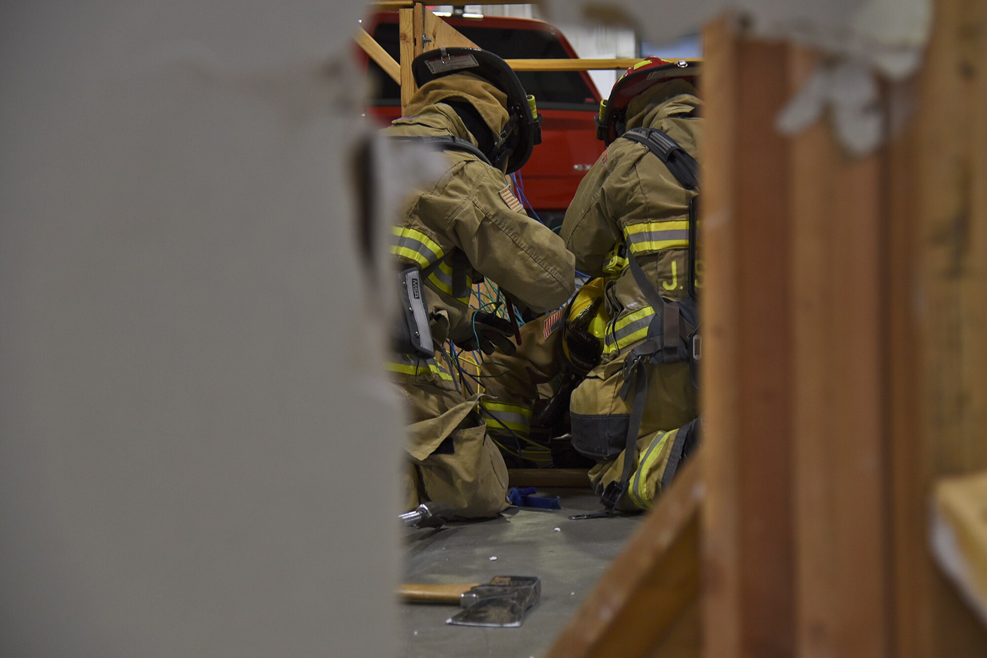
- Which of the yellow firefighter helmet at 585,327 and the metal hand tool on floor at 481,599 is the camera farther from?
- The yellow firefighter helmet is further away.
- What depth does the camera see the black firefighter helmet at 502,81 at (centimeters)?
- Somewhere near 312.3 cm.
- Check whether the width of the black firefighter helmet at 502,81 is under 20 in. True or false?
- True
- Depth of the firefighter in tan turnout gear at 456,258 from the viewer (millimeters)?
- About 2945 mm.
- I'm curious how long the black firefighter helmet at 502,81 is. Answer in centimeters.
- It's about 38.5 cm long.
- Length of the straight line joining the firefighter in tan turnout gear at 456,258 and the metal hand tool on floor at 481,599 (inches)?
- Approximately 40.0 in.
